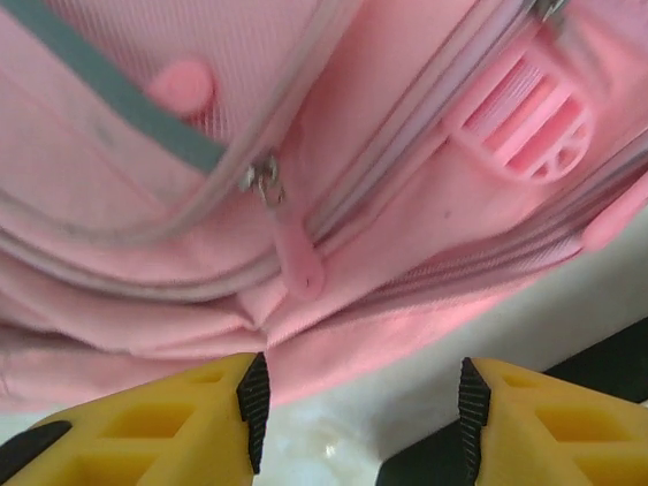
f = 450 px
Q1. Should the pink backpack at x=303, y=149 go down or up in the frame in order to reach the zip slider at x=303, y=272?
A1. down

Q2. Would you say the gripper sits to the left of the zip slider?
A2. No.

Q3. In the photo, do the fingertips sit to the right or to the left of the pink backpack at x=303, y=149?
A3. right

Q4. If the gripper moves 2 centimetres straight forward, do its fingertips undershoot the position level with the pink backpack at x=303, y=149?
A4. Yes.

